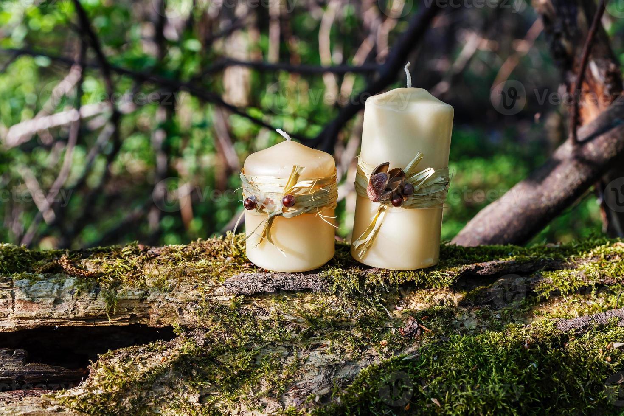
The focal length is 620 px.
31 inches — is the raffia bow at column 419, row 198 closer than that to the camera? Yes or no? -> Yes
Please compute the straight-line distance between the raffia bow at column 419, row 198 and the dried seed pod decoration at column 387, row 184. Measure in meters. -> Just about 0.030 meters.
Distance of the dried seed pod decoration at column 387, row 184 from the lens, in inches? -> Close to 18.5 inches.
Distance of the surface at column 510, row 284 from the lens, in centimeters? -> The surface at column 510, row 284 sits about 50.8 centimeters away.
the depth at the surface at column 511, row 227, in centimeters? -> Roughly 68.2 centimeters from the viewpoint.
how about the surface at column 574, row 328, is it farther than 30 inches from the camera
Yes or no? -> No
